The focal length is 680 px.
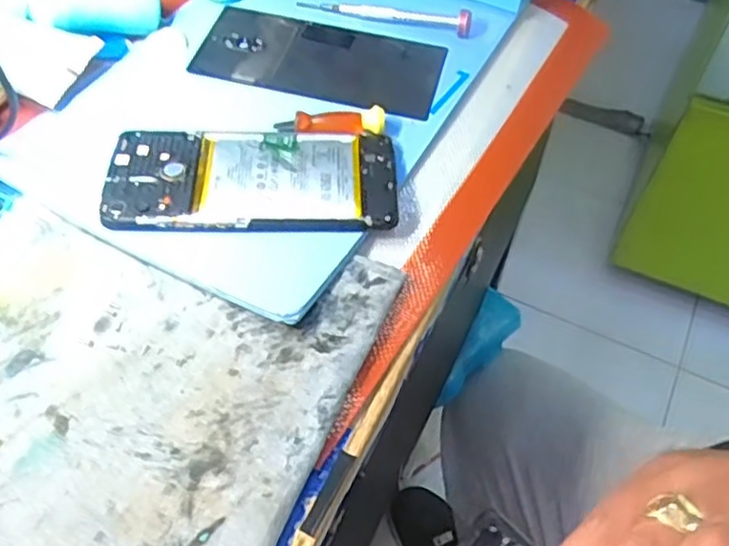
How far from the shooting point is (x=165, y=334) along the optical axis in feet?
1.111

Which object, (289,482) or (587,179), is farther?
(587,179)

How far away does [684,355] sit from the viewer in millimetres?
1237

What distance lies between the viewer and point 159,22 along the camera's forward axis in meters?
0.463

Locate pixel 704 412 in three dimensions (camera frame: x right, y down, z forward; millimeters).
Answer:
(591, 243, 1182)

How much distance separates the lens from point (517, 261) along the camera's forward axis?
4.383 ft

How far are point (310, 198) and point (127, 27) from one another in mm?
199

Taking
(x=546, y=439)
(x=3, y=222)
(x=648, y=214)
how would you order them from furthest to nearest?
(x=648, y=214) → (x=546, y=439) → (x=3, y=222)

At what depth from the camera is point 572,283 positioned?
1.321 m

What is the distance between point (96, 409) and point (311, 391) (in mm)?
101

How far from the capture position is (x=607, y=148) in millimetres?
1521

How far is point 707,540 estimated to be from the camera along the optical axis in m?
0.177

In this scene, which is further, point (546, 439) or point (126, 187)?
point (546, 439)

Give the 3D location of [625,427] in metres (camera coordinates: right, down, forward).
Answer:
(0.212, 0.125, 0.553)

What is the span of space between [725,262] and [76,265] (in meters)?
1.149

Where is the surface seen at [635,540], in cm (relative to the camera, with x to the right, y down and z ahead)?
(7.9, 7.8, 19.9)

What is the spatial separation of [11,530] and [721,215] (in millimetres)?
1138

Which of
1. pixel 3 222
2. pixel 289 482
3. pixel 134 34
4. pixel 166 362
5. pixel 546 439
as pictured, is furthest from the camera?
pixel 546 439

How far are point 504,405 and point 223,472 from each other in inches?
13.25

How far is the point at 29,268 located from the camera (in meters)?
0.356

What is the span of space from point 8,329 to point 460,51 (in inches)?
12.89

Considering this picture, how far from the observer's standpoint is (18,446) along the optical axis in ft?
1.007

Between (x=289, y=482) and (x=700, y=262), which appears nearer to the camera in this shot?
(x=289, y=482)
